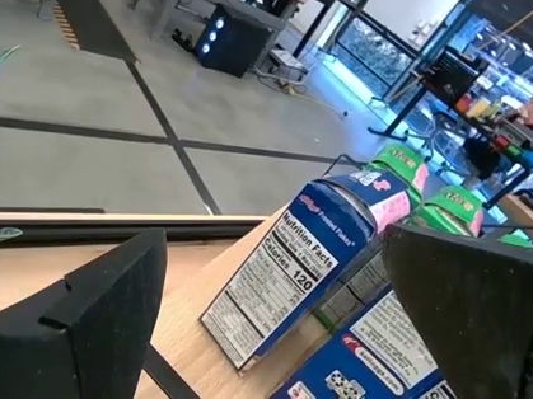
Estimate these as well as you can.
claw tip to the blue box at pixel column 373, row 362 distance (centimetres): 13.3
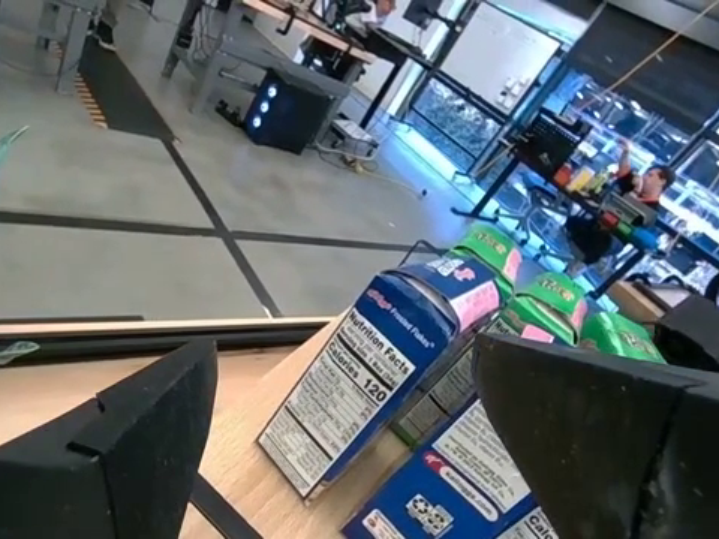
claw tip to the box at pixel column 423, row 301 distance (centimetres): 9.3
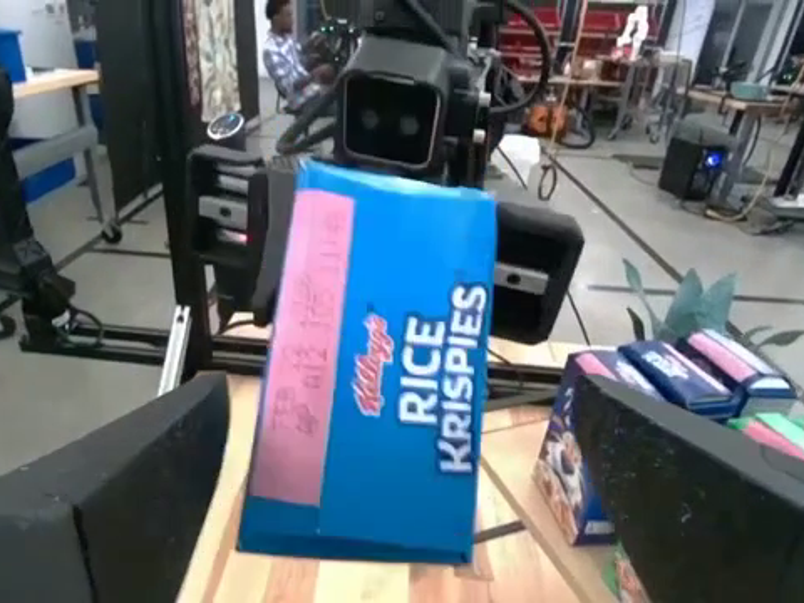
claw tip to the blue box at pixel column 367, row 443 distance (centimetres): 1.4
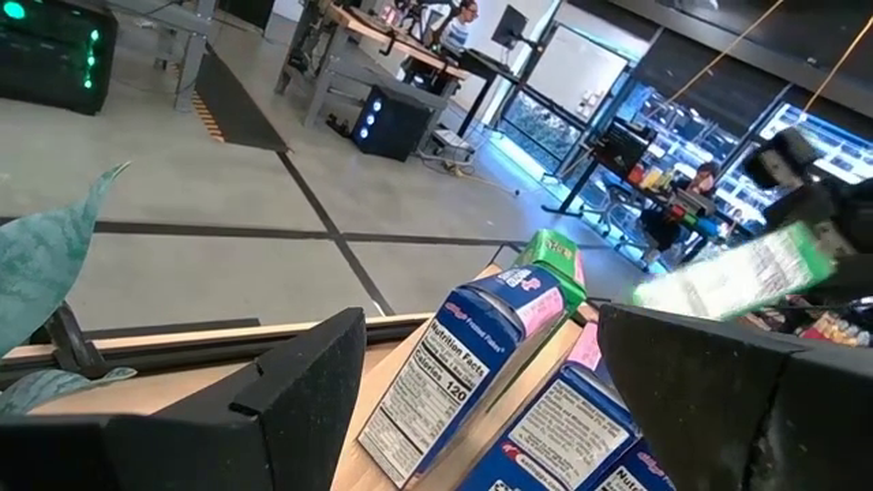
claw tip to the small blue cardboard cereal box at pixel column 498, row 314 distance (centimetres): 9.3
